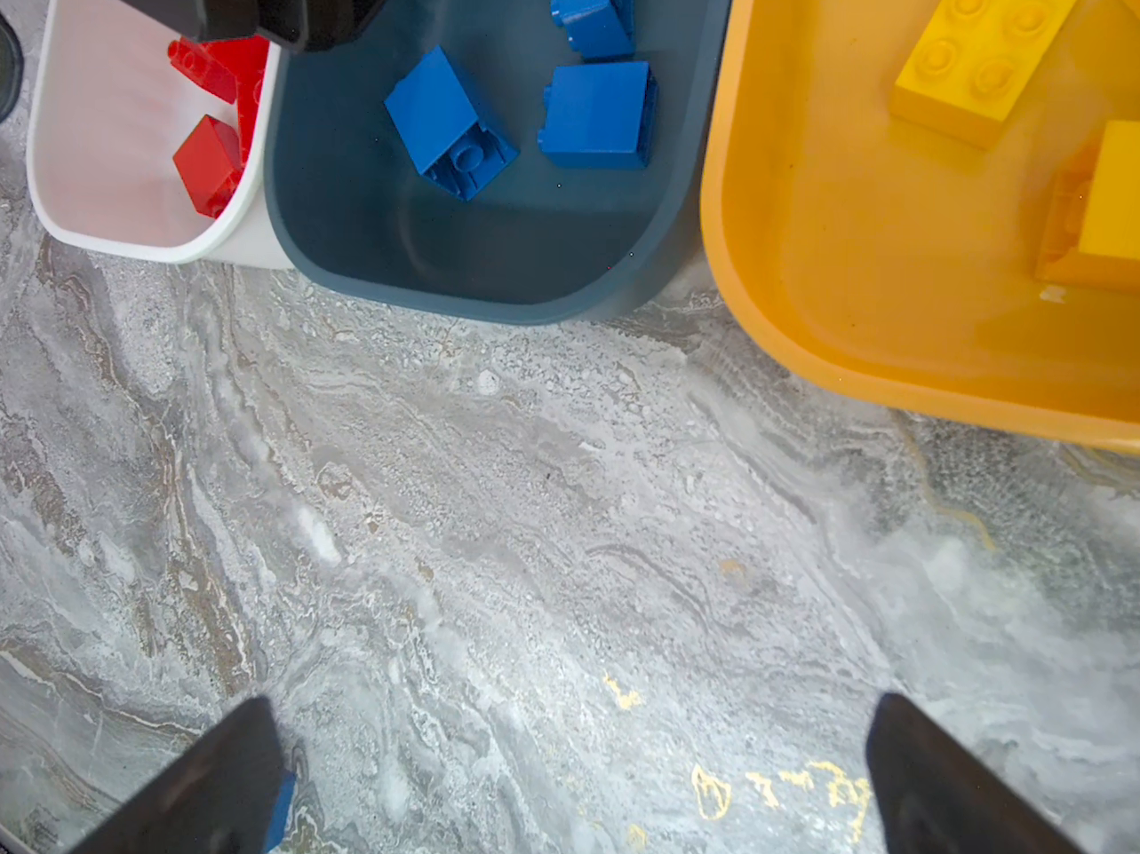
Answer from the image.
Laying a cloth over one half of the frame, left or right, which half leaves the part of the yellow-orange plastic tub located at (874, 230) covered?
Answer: right
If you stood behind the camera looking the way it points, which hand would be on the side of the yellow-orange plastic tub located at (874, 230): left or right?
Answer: right
